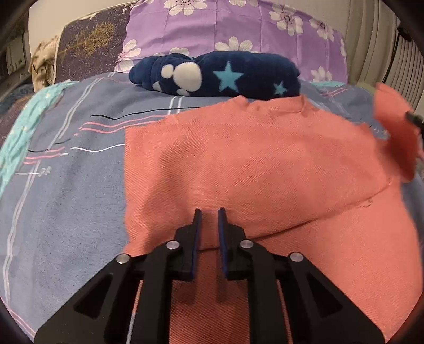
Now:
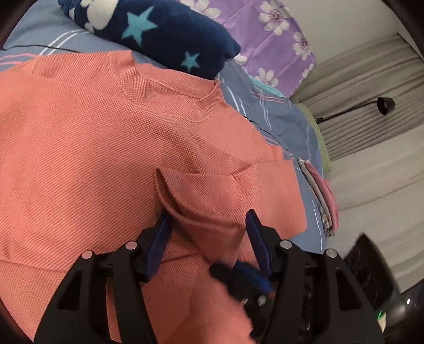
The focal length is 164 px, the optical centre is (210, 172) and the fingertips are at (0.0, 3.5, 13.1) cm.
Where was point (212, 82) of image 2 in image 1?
[300, 97]
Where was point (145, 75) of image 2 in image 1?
[263, 106]
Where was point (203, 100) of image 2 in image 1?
[304, 111]
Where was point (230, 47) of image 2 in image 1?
[295, 68]
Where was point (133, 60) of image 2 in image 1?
[247, 101]
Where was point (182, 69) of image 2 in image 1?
[278, 96]
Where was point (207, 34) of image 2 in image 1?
[277, 65]
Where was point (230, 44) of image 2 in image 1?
[294, 66]
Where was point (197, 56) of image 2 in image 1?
[282, 83]
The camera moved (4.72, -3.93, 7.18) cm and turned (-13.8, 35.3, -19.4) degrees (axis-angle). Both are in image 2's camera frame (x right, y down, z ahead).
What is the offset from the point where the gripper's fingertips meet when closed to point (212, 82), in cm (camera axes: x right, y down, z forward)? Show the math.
Same point in image 1: (300, 97)
Lens distortion: too large to triangulate
Depth by eye ~ 19.0 cm
Right of the camera ~ 0.3 cm
Down from the camera ~ -11.7 cm
Offset = (right, down, depth) - fingertips = (0.3, -11.7, 19.0) - (0.0, 3.5, 13.1) = (0.3, -15.2, 5.9) cm
Is that point where the fingertips would close? no
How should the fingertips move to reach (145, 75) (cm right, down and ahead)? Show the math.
Same point in image 1: (263, 106)
Lens distortion: too large to triangulate
Depth by eye ~ 13.3 cm
Right of the camera ~ -6.5 cm
Down from the camera ~ -9.7 cm
Offset = (right, down, depth) - fingertips = (-6.5, -9.7, 13.3) - (0.0, 3.5, 13.1) = (-6.5, -13.2, 0.2) cm
Is that point where the fingertips would close? no
